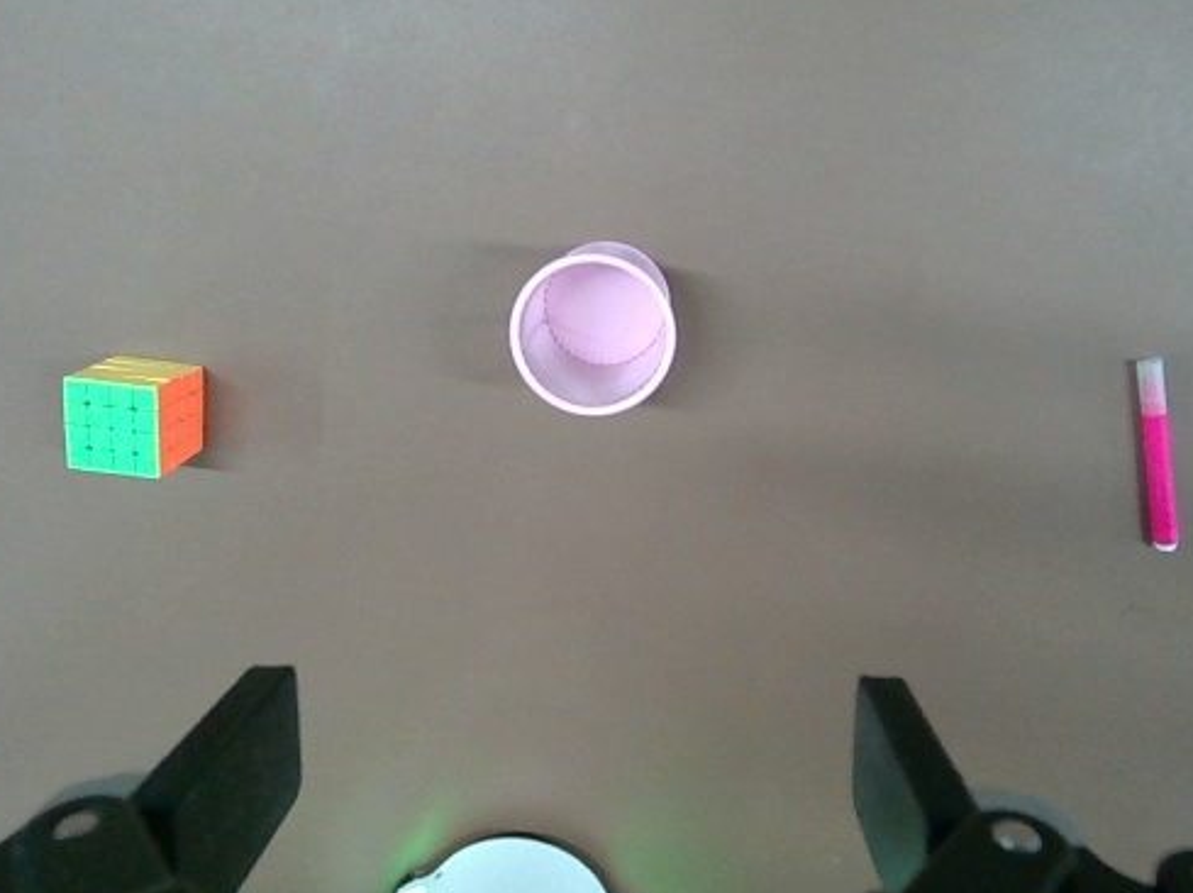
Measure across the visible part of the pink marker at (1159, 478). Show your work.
Actual size ≈ 12.9 cm
Edges: (1150, 360), (1165, 549)
Apparent size = sqrt((1165 - 1150)^2 + (549 - 360)^2) = 190 px
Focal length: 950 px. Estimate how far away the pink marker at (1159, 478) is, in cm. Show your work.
Distance = focal length * actual size / apparent size = 950 * 12.9 / 190 = 64.5 cm
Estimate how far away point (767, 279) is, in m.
0.602
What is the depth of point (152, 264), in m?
0.618
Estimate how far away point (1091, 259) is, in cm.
59.0
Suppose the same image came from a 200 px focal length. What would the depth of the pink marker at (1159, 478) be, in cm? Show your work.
Distance = focal length * actual size / apparent size = 200 * 12.9 / 190 = 13.6 cm
